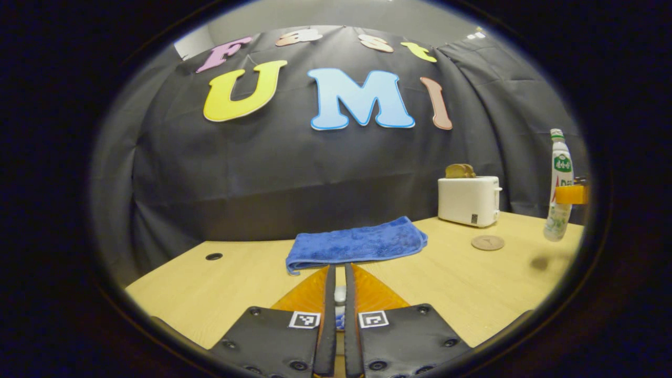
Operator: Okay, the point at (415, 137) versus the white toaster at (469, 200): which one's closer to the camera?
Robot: The white toaster at (469, 200), it seems.
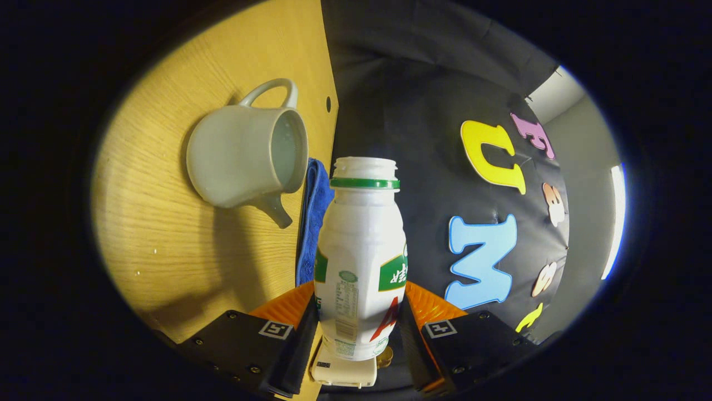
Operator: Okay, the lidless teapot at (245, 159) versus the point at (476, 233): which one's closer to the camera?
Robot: The lidless teapot at (245, 159), it seems.
